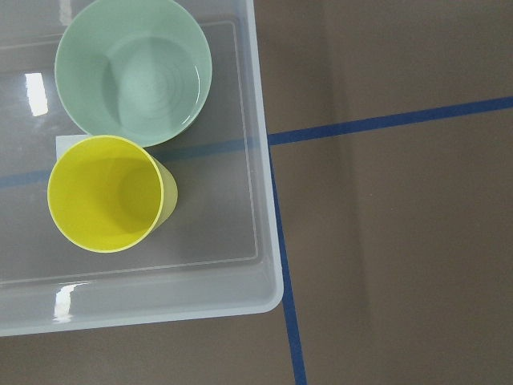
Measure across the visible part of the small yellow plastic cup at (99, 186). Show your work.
True span ~ 8.7 cm
Edges: (65, 152), (147, 234)
Span in pixels = sqrt((147 - 65)**2 + (234 - 152)**2) = 116 px
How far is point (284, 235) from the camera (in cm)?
32.5
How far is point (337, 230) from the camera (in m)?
0.323
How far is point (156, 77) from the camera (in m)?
0.326
